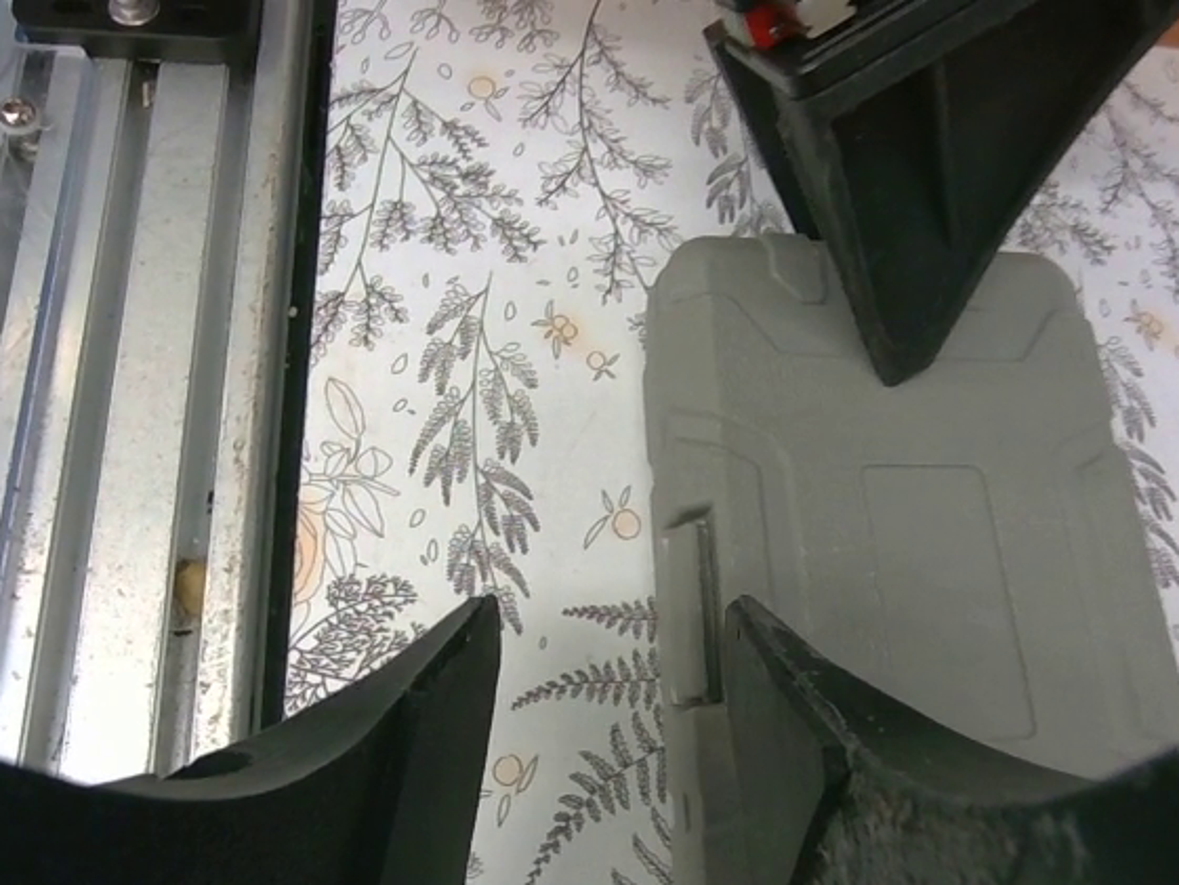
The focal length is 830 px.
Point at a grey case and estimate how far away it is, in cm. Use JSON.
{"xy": [938, 526], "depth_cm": 19.2}
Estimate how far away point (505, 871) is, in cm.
20.1
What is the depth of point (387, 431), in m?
0.233
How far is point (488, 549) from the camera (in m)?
0.226
